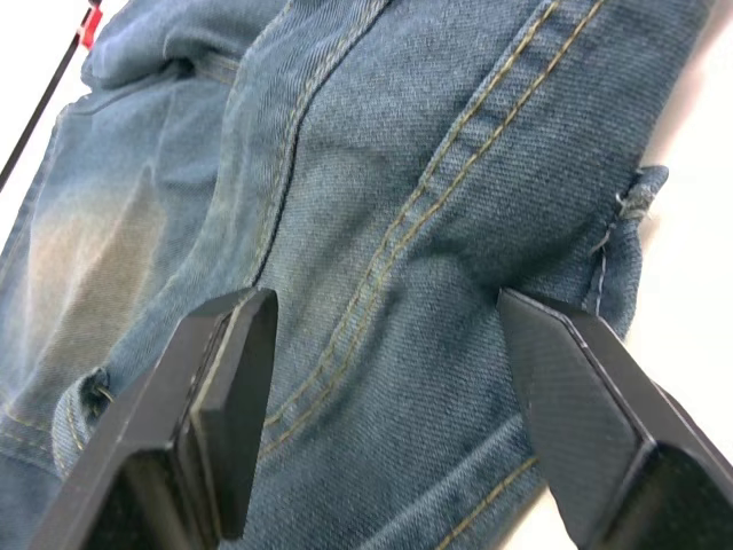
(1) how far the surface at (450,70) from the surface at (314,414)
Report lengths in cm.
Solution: 8.3 centimetres
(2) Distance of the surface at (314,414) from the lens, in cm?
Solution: 10.9 centimetres
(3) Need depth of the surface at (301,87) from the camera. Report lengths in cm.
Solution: 12.1 centimetres
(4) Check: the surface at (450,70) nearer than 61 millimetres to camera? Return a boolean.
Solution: False
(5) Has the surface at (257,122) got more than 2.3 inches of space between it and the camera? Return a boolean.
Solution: True
